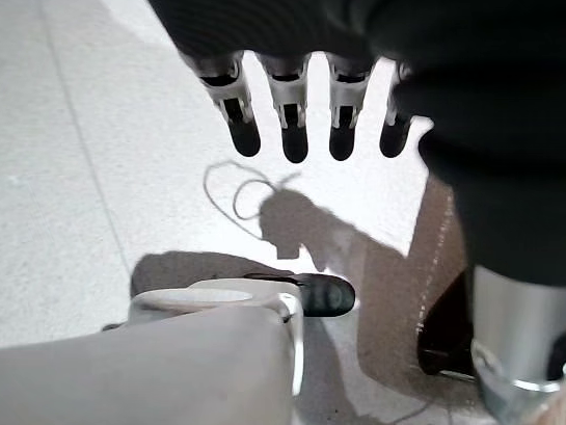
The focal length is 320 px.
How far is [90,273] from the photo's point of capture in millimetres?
515

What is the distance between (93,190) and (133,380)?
18.97 inches

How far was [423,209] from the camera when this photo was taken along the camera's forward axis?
550mm

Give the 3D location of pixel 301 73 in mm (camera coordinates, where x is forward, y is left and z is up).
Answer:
(144, -8, 58)

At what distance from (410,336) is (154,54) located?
0.632 metres

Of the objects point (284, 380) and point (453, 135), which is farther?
point (284, 380)

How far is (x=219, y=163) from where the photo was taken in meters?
0.557

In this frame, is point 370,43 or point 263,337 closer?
point 370,43

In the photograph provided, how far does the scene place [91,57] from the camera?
1.902 ft

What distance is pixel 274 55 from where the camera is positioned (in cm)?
8.7

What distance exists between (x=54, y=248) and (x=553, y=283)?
61.2 centimetres

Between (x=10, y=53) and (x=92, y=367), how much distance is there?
66.0 cm

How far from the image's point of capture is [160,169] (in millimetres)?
550

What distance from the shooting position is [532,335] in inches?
3.06

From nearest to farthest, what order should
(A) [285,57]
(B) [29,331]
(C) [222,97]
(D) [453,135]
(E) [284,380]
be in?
(D) [453,135]
(A) [285,57]
(C) [222,97]
(E) [284,380]
(B) [29,331]

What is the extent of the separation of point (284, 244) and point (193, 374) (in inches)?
15.32

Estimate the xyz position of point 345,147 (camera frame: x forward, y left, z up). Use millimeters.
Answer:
(185, -35, 36)

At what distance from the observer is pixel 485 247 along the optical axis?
0.073m

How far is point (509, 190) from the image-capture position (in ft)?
0.201

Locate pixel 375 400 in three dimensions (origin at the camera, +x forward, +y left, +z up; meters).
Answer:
(0.491, -0.149, -0.303)

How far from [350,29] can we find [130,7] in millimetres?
663

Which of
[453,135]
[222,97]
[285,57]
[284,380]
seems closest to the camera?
[453,135]
